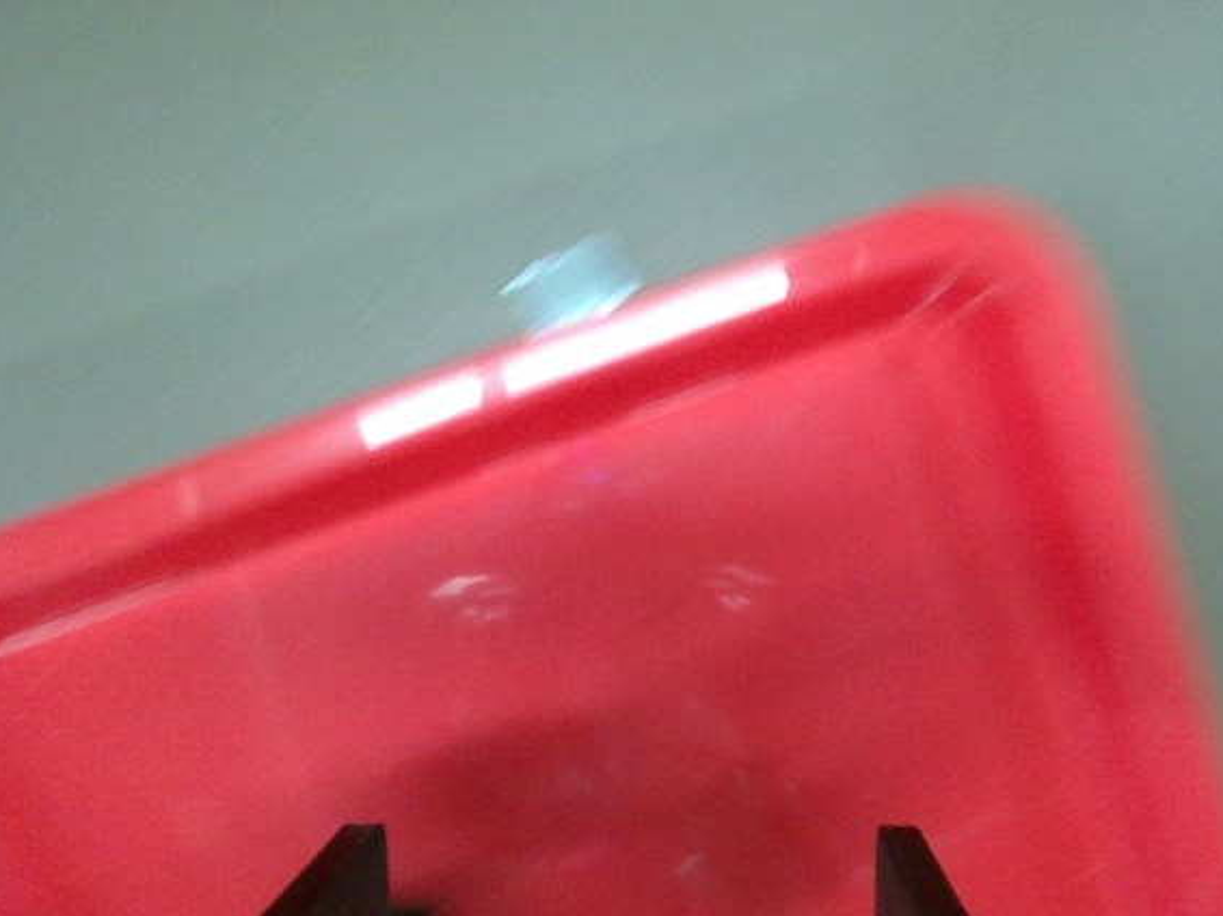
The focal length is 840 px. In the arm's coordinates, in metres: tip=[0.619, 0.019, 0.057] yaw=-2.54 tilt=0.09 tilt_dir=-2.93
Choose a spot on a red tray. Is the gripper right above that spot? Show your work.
Red tray: pixel (774, 560)
Going straight down, the gripper lands at: (629, 734)
Error right in the image ≈ 0.040 m
Error up in the image ≈ 0.044 m
Image right, in the arm's axes = (cos(yaw), sin(yaw)) = (cos(-2.54), sin(-2.54)) = (-0.824, -0.566)
Image up, in the arm's axes = (-sin(yaw), cos(yaw)) = (0.566, -0.824)
Move = error right · image right + error up · image up = 0.040 · (-0.824, -0.566) + 0.044 · (0.566, -0.824) = (-0.008, -0.059) m
Goal = tip + move = (0.619, 0.019) + (-0.008, -0.059) = (0.611, -0.040) m
Distance to move = √((-0.008)² + (-0.059)²) = 0.060 m
Lined up (within 0.02 m)? 0.060 ≥ 0.02, so no
